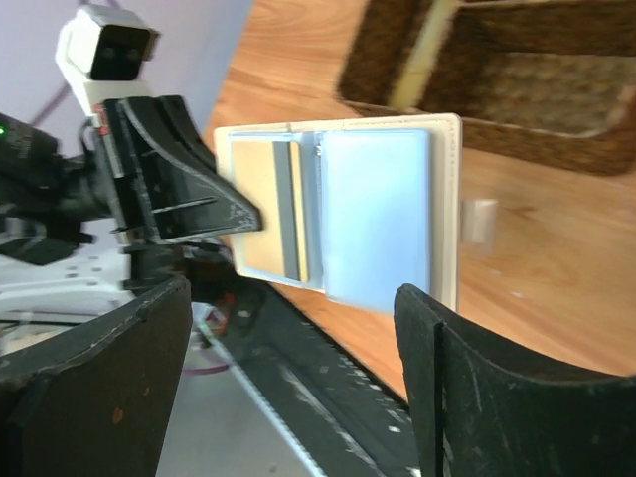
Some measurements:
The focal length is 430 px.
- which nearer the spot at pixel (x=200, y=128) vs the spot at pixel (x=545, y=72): the spot at pixel (x=545, y=72)
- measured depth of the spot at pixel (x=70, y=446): 0.073 m
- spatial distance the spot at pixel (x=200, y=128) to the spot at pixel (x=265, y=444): 0.577 m
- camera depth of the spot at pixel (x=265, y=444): 0.525 m
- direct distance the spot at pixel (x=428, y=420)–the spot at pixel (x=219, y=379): 0.559 m
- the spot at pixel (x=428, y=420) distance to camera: 0.106 m
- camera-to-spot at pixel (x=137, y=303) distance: 0.120 m
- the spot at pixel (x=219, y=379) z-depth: 0.614 m
